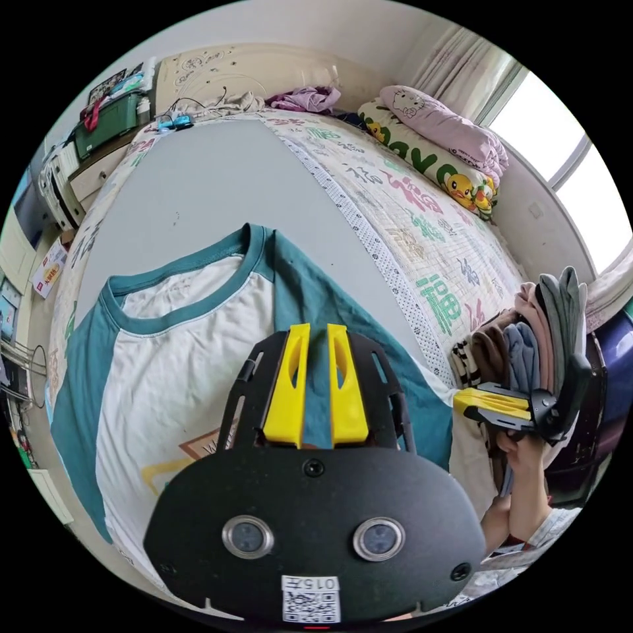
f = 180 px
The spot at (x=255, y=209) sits twelve inches from the camera.
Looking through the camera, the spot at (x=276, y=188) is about thirteen inches away.
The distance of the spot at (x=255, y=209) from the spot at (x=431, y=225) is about twenty inches.
